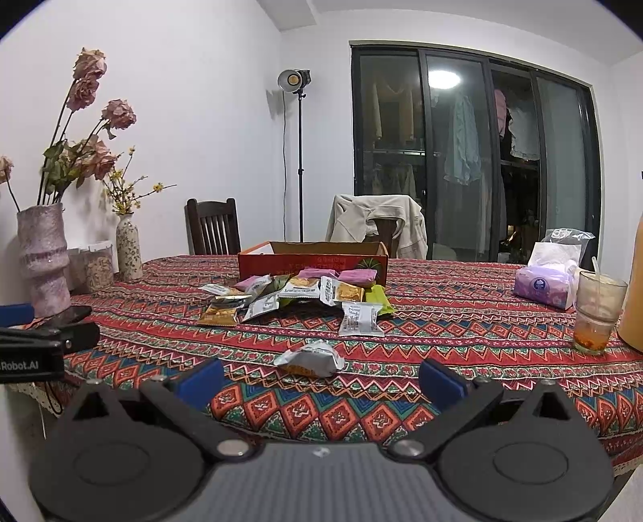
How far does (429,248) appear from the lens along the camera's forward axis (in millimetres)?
2386

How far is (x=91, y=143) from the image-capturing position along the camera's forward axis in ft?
1.46

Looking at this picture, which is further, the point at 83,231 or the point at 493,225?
the point at 493,225

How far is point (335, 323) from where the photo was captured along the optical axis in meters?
0.45

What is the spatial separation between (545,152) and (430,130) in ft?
3.45

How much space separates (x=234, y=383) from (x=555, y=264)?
65.1cm

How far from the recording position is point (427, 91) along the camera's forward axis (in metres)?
1.91

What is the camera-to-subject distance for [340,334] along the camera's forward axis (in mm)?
405

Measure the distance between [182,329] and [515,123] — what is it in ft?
11.26

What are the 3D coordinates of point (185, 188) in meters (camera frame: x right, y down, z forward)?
(-0.587, -0.434, 1.130)

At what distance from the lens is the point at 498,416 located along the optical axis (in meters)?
0.08

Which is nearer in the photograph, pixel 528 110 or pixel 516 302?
pixel 516 302

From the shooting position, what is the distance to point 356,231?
158.3 centimetres

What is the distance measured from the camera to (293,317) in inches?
18.66

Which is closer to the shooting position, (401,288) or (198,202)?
(401,288)

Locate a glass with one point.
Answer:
[597, 317]

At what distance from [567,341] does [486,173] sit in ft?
7.84

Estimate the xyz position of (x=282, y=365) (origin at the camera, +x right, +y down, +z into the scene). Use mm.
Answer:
(-41, 78, 300)
